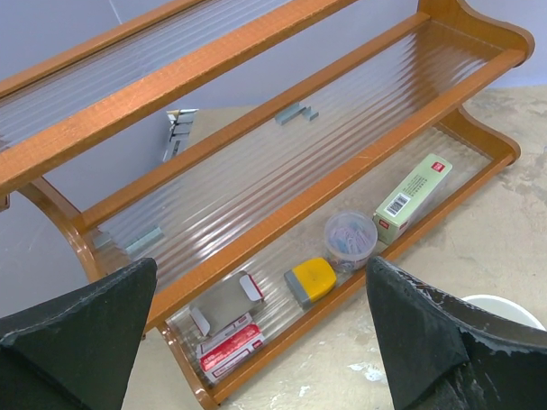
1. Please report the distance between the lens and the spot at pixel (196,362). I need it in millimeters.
~378 mm.
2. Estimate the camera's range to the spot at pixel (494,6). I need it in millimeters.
~485 mm.
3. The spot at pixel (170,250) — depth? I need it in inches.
~12.0 in.
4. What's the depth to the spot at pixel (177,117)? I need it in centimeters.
~69.1 cm.
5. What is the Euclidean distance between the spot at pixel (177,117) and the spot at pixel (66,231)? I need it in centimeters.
~45.0 cm.
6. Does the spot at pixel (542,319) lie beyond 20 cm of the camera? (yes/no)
Yes.
